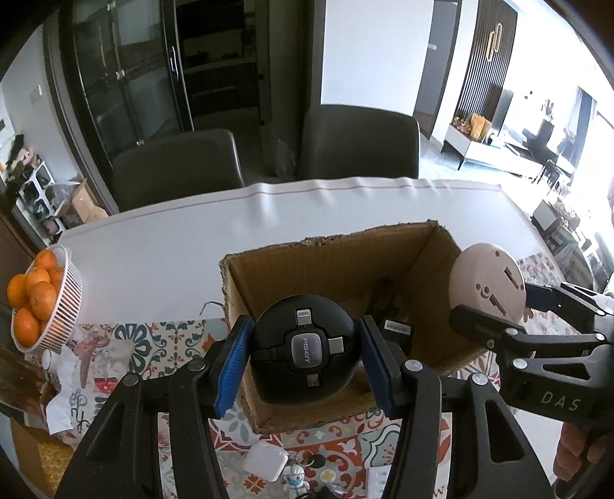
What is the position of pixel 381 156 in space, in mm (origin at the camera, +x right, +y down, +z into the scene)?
(237, -323, 650)

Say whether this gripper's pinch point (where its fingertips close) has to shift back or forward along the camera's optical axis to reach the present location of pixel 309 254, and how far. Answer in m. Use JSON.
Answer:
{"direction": "forward", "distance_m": 0.090}

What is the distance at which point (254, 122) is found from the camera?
235.6 cm

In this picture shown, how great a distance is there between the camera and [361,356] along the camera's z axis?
0.105 m

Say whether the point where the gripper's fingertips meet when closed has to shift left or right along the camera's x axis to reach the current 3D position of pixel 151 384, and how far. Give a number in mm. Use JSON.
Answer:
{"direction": "left", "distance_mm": 55}

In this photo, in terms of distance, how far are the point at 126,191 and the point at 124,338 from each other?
0.400 meters

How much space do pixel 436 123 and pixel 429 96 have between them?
2.638ft

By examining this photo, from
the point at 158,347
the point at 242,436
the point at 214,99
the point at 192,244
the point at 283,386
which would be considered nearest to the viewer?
the point at 283,386

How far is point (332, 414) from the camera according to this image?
134 mm

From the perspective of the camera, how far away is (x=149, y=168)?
459 mm

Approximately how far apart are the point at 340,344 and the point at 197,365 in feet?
0.203

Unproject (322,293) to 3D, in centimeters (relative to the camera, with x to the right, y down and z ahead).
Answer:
(2.3, 4.0, 29.5)

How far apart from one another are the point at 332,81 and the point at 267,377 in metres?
1.321

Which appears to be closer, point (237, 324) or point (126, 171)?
point (237, 324)

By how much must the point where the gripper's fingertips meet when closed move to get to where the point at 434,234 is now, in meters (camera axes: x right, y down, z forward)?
(0.151, -0.065, 0.111)

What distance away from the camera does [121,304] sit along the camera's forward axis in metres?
0.325

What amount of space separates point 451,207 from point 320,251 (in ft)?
1.494

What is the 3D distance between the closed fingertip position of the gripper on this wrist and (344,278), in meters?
0.154

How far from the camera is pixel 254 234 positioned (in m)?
0.421

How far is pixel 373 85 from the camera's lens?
1.002m

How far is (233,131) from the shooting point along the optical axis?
222.9 centimetres

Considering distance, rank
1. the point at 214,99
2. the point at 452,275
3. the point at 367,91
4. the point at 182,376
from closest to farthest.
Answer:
the point at 182,376 < the point at 452,275 < the point at 367,91 < the point at 214,99

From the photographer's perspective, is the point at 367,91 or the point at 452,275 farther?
the point at 367,91

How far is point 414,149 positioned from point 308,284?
2.091 feet

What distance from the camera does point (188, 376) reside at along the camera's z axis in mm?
69

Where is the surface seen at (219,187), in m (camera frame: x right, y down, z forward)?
(-0.200, -0.174, 0.515)

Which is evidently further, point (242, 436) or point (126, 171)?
point (126, 171)
